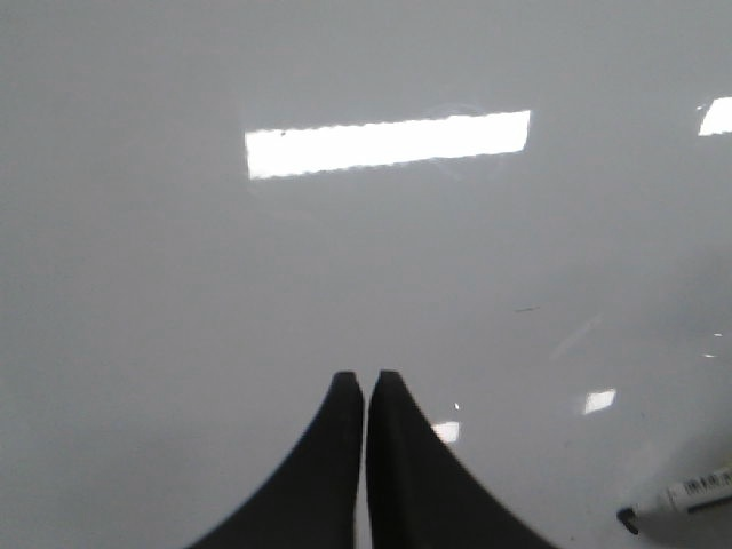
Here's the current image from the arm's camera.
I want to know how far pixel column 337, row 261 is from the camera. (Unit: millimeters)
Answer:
291 mm from the camera.
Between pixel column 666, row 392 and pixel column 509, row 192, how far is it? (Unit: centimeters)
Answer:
About 13.7 cm.
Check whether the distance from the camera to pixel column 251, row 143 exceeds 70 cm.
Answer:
nope
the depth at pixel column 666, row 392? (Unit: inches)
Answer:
Pixel column 666, row 392 sits about 12.1 in away.
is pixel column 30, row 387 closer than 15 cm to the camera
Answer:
nope
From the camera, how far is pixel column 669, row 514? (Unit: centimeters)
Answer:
Its depth is about 28.7 cm.
